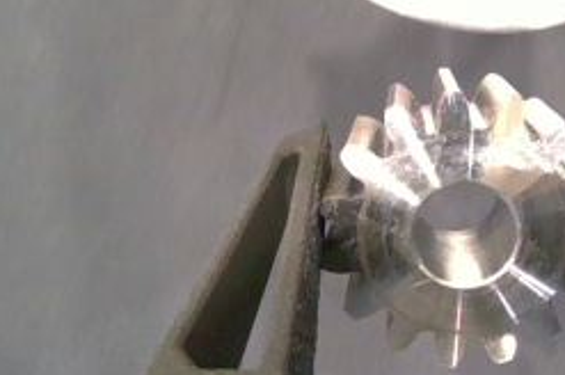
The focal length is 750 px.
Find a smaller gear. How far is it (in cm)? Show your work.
Pixel: (458, 243)
Edge pixels: (432, 332), (510, 85)
Apparent size = √((510 − 432)² + (332 − 85)²) = 259 px
True size ≈ 3.8 cm
Depth = focal length × true size / apparent size = 750 × 3.8 / 259 = 11.0 cm
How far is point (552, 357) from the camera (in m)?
0.22
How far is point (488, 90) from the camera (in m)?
0.11
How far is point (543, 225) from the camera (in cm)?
10.5
